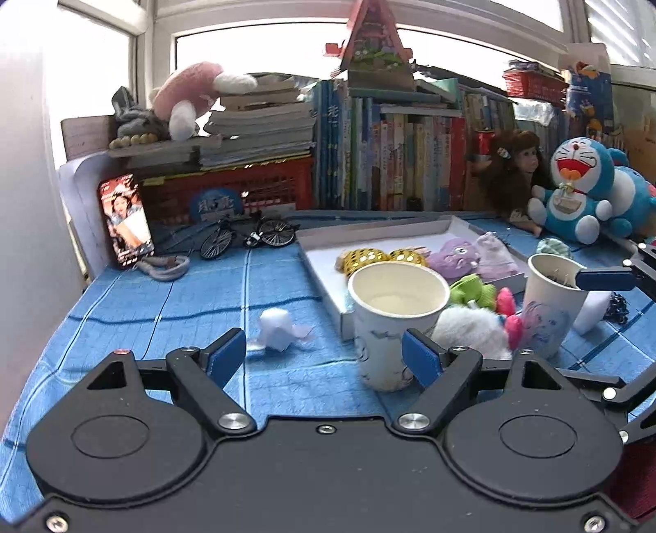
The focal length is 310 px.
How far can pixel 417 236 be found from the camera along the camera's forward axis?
53.3 cm

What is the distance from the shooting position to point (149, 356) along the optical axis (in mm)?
264

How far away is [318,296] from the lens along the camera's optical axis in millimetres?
363

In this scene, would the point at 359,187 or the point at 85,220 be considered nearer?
the point at 85,220

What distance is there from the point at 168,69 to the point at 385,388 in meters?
0.847

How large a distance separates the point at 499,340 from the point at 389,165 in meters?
0.507

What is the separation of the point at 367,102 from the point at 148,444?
647 millimetres

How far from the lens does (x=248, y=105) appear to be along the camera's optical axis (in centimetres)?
50.0

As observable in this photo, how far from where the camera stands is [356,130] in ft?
1.932

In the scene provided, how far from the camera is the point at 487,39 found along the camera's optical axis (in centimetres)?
66.3

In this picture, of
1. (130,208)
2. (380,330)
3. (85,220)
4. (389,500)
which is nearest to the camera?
(389,500)

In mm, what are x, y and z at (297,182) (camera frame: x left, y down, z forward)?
(55, -144, 567)

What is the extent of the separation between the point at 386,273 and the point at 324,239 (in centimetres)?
24.6

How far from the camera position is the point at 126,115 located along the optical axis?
464mm

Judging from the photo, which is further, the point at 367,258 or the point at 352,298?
the point at 367,258

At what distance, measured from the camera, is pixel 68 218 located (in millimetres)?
339

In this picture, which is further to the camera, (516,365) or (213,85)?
(213,85)

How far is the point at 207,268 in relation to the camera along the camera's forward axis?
43.5 cm

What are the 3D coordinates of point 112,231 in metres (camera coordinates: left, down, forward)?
(0.372, -0.047, 0.438)

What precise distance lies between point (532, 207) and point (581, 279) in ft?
1.460

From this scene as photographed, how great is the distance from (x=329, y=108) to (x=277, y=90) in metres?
0.106

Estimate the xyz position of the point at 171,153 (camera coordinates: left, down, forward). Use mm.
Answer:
(291, -195, 498)

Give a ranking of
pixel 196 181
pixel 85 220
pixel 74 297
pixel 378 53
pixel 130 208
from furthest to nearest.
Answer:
pixel 378 53
pixel 196 181
pixel 130 208
pixel 85 220
pixel 74 297
